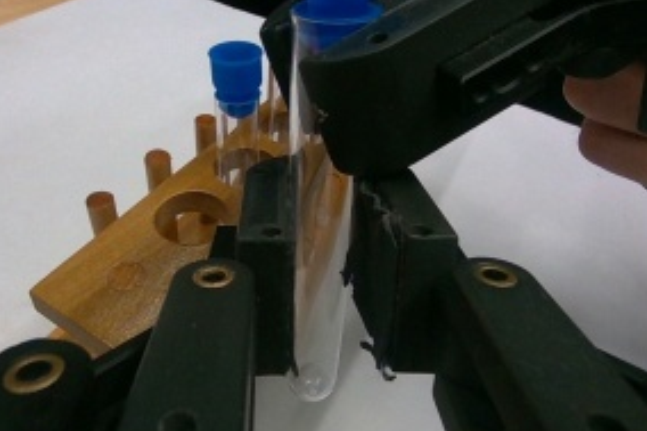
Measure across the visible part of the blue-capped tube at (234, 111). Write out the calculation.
Real size ≈ 4.6 cm
Opposite edges: (234, 42), (234, 185)
Size in pixels = 185 - 42 = 143 px
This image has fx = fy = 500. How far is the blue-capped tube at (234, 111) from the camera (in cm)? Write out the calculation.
Distance = focal length * real size / size in pixels = 500 * 4.6 / 143 = 16.1 cm
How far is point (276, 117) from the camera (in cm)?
19.2
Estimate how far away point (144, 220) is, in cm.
14.9
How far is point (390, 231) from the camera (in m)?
0.076
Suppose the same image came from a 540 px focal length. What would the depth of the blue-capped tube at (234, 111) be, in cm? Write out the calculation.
Distance = focal length * real size / size in pixels = 540 * 4.6 / 143 = 17.4 cm
